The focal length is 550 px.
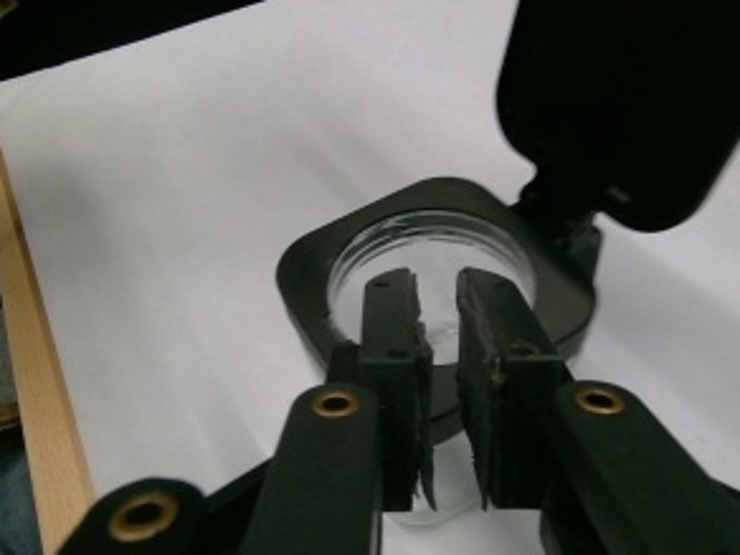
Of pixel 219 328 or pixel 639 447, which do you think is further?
pixel 219 328

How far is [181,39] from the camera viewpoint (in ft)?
1.485

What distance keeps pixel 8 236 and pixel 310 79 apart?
0.214m

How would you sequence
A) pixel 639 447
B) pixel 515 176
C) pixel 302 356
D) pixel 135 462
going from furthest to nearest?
pixel 515 176 > pixel 302 356 > pixel 135 462 > pixel 639 447

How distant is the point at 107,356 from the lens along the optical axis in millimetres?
248

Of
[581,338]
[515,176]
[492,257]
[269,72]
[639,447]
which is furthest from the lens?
[269,72]

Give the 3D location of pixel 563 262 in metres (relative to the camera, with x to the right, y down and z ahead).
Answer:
(0.054, -0.004, 0.151)

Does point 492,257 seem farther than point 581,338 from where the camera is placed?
Yes

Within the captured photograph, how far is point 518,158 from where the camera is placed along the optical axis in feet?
1.030

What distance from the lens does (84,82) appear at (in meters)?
0.415

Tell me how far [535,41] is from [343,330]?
0.322 feet

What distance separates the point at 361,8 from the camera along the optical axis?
46.4 centimetres

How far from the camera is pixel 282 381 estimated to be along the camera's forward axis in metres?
0.230

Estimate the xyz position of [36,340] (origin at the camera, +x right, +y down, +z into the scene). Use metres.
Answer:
(-0.153, 0.029, 0.258)

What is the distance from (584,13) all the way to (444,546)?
0.542ft

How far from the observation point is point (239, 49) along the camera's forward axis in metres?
0.432

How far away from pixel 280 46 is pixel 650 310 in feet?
1.104

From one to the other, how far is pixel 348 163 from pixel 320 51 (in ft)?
0.470

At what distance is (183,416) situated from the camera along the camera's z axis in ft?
0.734

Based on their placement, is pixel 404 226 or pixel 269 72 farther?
pixel 269 72

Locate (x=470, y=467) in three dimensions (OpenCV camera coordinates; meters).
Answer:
(0.036, 0.068, 0.196)

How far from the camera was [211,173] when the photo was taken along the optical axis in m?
0.329

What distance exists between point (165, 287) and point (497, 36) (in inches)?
12.05
